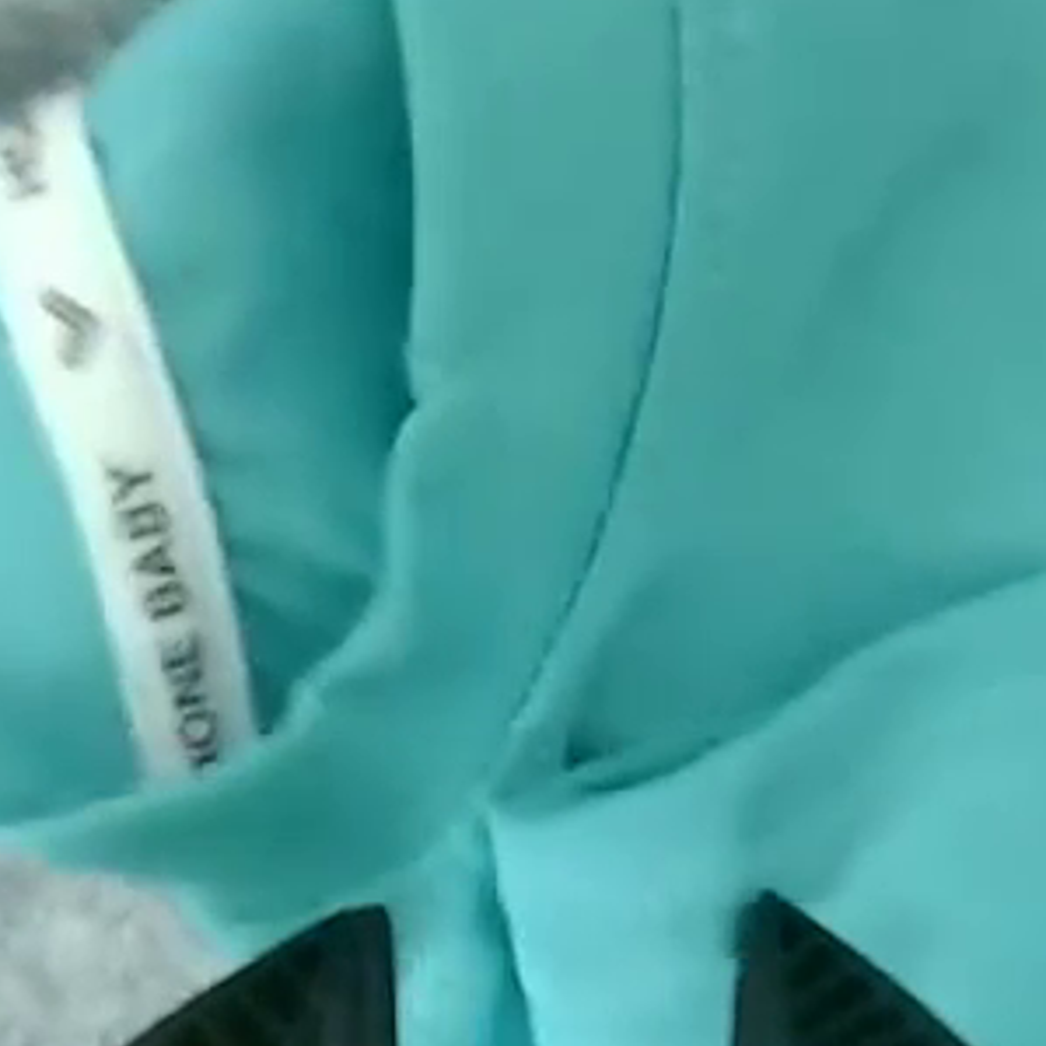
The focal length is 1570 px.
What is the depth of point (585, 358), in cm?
11.7
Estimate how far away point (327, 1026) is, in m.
0.118
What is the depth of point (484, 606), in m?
0.121
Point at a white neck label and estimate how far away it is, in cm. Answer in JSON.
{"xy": [134, 509], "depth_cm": 12.1}
